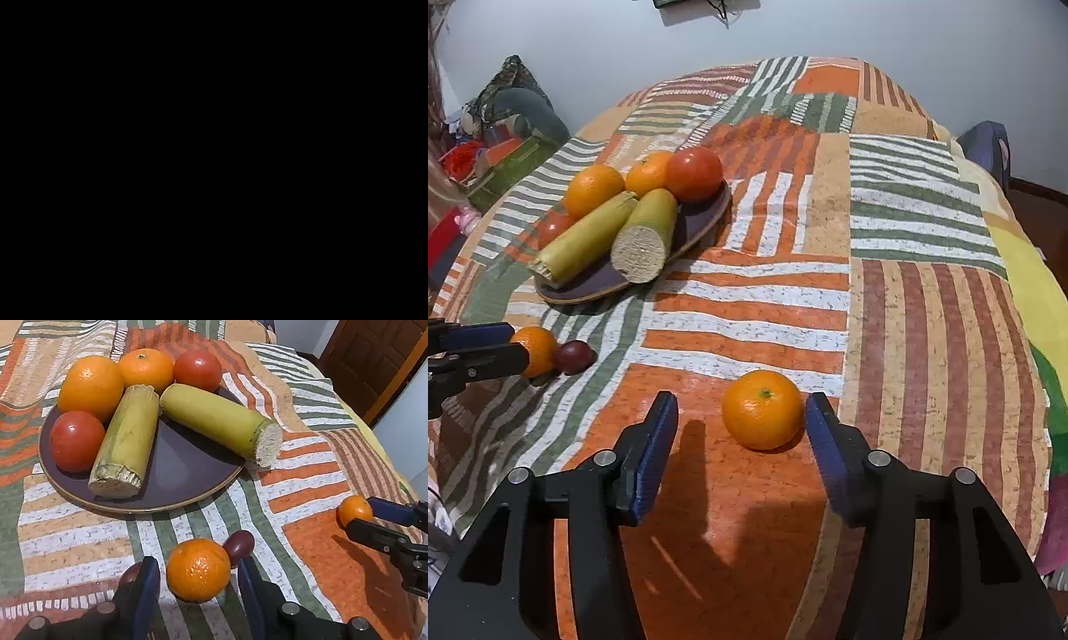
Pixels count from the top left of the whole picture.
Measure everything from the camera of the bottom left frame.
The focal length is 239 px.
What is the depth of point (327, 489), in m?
0.20
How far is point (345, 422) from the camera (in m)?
0.29
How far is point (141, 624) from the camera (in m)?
0.07
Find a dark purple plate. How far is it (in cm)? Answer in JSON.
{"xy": [183, 481], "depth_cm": 17.3}
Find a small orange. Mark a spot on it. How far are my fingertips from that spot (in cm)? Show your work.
Where the fingertips would meet: pixel (199, 564), depth ≈ 13.1 cm
Small orange: pixel (198, 569), depth ≈ 11.8 cm
Ahead = object depth − fingertip depth = 11.8 − 13.1 = -1.3 cm
Right of the fingertips ≈ 0.0 cm
Down from the fingertips ≈ -0.1 cm
Distance = √(ahead² + right² + down²) = √((-1.3)² + 0.0² + (-0.1)²) = 1.3 cm
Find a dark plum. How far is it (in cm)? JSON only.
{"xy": [239, 544], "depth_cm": 14.5}
